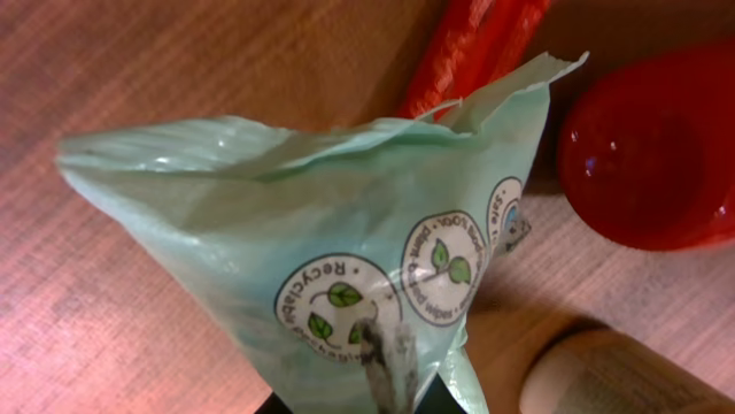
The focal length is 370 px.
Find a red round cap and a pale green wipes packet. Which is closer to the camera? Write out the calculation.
Red round cap: pixel (655, 150), depth ≈ 11.5 cm
Pale green wipes packet: pixel (333, 253), depth ≈ 6.3 cm
Compare the depths: 6.3 < 11.5
Closer: pale green wipes packet
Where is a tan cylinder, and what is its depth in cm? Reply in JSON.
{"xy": [608, 374], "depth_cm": 14.5}
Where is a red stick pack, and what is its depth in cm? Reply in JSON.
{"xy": [471, 52], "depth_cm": 12.7}
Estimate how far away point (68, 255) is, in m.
0.118
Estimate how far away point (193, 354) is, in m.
0.133
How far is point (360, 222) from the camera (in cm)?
6.6
